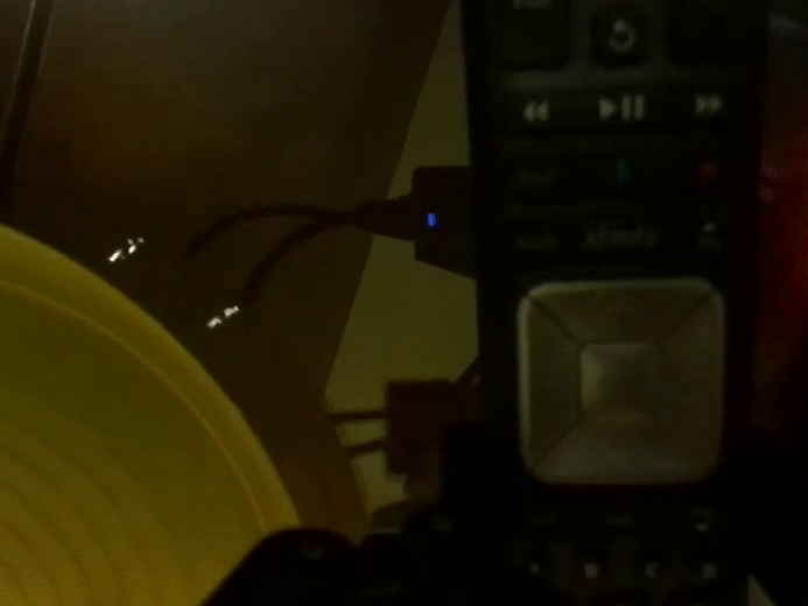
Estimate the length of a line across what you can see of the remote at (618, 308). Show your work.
True size ≈ 4.4 cm
Edges: (479, 308), (752, 308)
Apparent size = 752 − 479 = 273 px
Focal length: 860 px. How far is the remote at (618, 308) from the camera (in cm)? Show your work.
Distance = focal length × true size ÷ apparent size = 860 × 4.4 ÷ 273 = 13.9 cm
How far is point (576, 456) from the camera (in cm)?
14.4
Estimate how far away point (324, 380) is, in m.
0.266
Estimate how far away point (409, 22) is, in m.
0.243
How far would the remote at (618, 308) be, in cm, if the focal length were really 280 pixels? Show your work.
Distance = focal length × true size ÷ apparent size = 280 × 4.4 ÷ 273 = 4.5 cm
